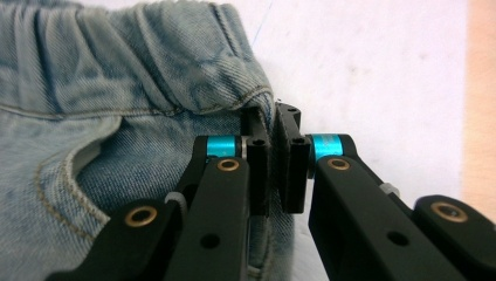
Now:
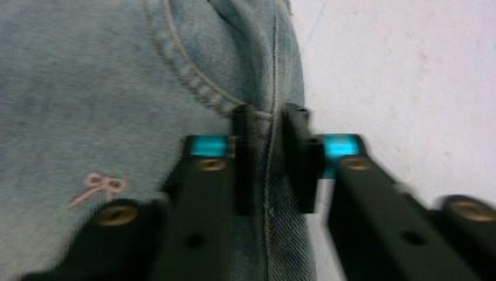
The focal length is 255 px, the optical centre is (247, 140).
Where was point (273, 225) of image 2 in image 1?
hidden
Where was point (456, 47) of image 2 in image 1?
[383, 58]
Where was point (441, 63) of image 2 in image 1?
[369, 74]
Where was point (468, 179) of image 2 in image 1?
[395, 184]
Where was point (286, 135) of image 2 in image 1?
on the gripper
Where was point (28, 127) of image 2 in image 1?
out of view
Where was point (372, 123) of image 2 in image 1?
hidden
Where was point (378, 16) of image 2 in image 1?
[309, 36]
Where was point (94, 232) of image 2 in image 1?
on the gripper
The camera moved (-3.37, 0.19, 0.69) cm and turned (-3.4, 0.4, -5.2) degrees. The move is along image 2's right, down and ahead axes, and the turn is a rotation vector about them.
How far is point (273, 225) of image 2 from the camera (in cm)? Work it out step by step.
Match in image 1: hidden, so can't triangulate
Depth ~ 9.8 cm
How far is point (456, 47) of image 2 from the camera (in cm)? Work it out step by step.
Match in image 1: (383, 58)
Lens distortion: small
With the camera's turn undone = (383, 58) rotated by (3.4, -0.4, 5.2) degrees = (391, 54)
Disparity in x = 391 - 456 = -65 px
Pixels from centre = 391 - 247 = 144 px
Depth = (focal length * move right - pixels from centre * move ahead) / disparity = (255 * (-3.37) - 144 * 0.69) / (-65) = (-859.35 - 99.36) / (-65) = -958.71 / (-65) = 14.7 cm
